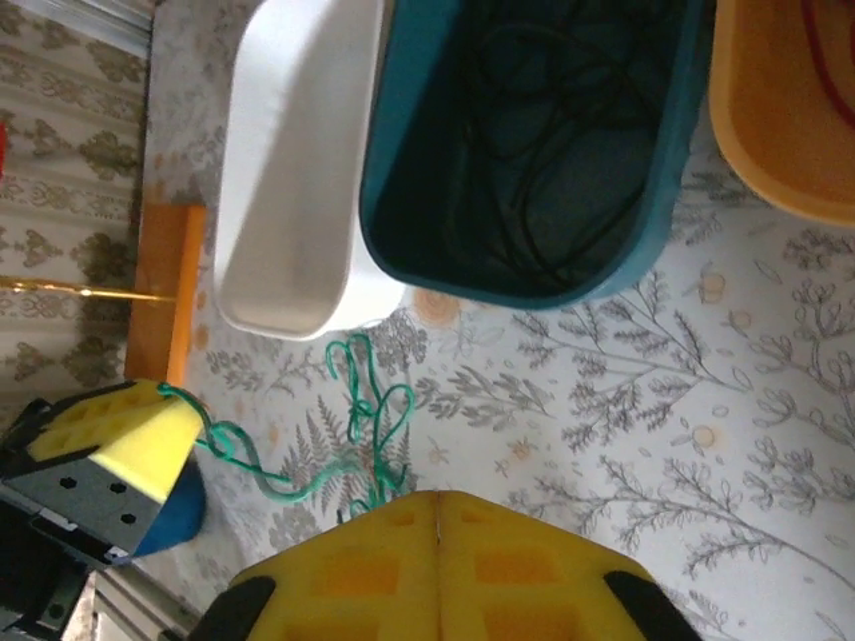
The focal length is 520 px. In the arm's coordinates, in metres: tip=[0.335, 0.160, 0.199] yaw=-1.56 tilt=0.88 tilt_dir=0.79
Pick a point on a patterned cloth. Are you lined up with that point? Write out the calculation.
Patterned cloth: pixel (669, 419)
Spot straight below the gripper: (700, 437)
Error right in the image ≈ -0.012 m
Error up in the image ≈ 0.007 m
Image right, in the arm's axes = (cos(yaw), sin(yaw)) = (cos(-1.56), sin(-1.56)) = (0.011, -1.000)
Image up, in the arm's axes = (-sin(yaw), cos(yaw)) = (1.000, 0.011)
Move = error right * image right + error up * image up = -0.012 * (0.011, -1.000) + 0.007 * (1.000, 0.011) = (0.007, 0.012) m
Target = tip + move = (0.335, 0.160) + (0.007, 0.012) = (0.342, 0.172) m
Length of the move = sqrt(0.007^2 + 0.012^2) = 0.014 m
Lined up (within 0.02 m)? 0.014 < 0.02, so yes
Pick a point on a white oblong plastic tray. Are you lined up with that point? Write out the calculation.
White oblong plastic tray: pixel (298, 277)
Spot straight below the gripper: (700, 437)
Error right in the image ≈ -0.292 m
Error up in the image ≈ 0.119 m
Image right, in the arm's axes = (cos(yaw), sin(yaw)) = (cos(-1.56), sin(-1.56)) = (0.011, -1.000)
Image up, in the arm's axes = (-sin(yaw), cos(yaw)) = (1.000, 0.011)
Move = error right * image right + error up * image up = -0.292 * (0.011, -1.000) + 0.119 * (1.000, 0.011) = (0.116, 0.293) m
Target = tip + move = (0.335, 0.160) + (0.116, 0.293) = (0.451, 0.453) m
Length of the move = sqrt(0.116^2 + 0.293^2) = 0.315 m
Lined up (within 0.02 m)? 0.315 >= 0.02, so no
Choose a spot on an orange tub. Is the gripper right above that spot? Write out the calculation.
Orange tub: pixel (782, 134)
Spot straight below the gripper: (700, 437)
Error right in the image ≈ 0.045 m
Error up in the image ≈ 0.122 m
Image right, in the arm's axes = (cos(yaw), sin(yaw)) = (cos(-1.56), sin(-1.56)) = (0.011, -1.000)
Image up, in the arm's axes = (-sin(yaw), cos(yaw)) = (1.000, 0.011)
Move = error right * image right + error up * image up = 0.045 * (0.011, -1.000) + 0.122 * (1.000, 0.011) = (0.122, -0.044) m
Target = tip + move = (0.335, 0.160) + (0.122, -0.044) = (0.457, 0.116) m
Length of the move = sqrt(0.122^2 + (-0.044)^2) = 0.130 m
Lined up (within 0.02 m)? 0.130 >= 0.02, so no
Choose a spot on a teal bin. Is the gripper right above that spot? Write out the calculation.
Teal bin: pixel (437, 227)
Spot straight below the gripper: (700, 437)
Error right in the image ≈ -0.135 m
Error up in the image ≈ 0.123 m
Image right, in the arm's axes = (cos(yaw), sin(yaw)) = (cos(-1.56), sin(-1.56)) = (0.011, -1.000)
Image up, in the arm's axes = (-sin(yaw), cos(yaw)) = (1.000, 0.011)
Move = error right * image right + error up * image up = -0.135 * (0.011, -1.000) + 0.123 * (1.000, 0.011) = (0.122, 0.136) m
Target = tip + move = (0.335, 0.160) + (0.122, 0.136) = (0.457, 0.296) m
Length of the move = sqrt(0.122^2 + 0.136^2) = 0.183 m
Lined up (within 0.02 m)? 0.183 >= 0.02, so no
